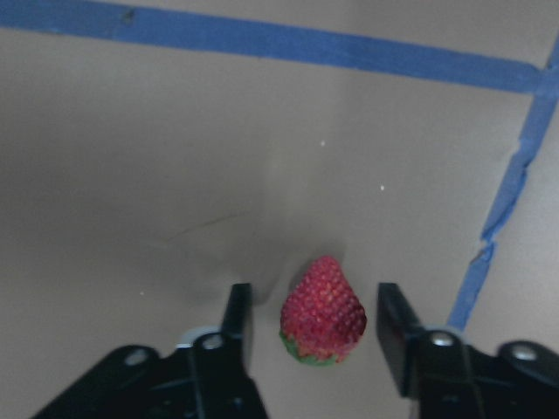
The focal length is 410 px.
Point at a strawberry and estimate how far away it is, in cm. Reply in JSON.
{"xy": [323, 313], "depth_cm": 14.2}
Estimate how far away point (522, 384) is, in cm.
9.5
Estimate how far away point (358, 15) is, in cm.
12.2
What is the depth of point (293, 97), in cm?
13.0
